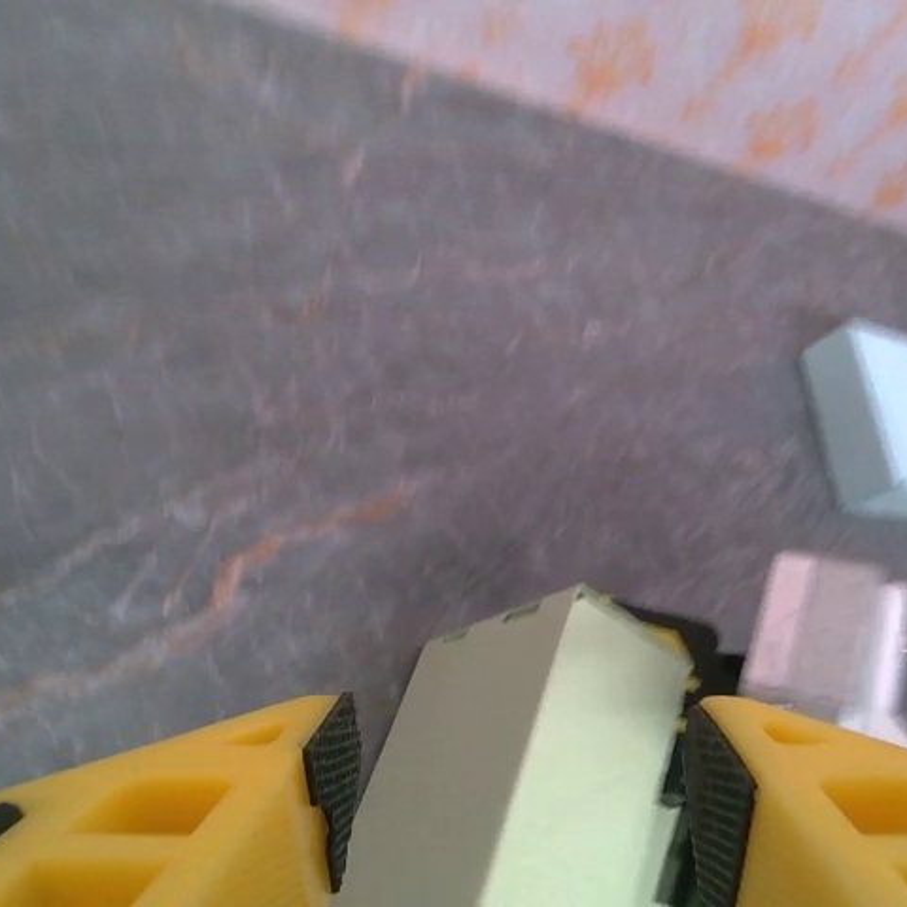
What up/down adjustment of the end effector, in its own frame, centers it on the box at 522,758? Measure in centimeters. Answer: down: 6.5 centimeters
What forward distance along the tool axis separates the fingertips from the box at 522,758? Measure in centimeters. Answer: 5.4 centimeters
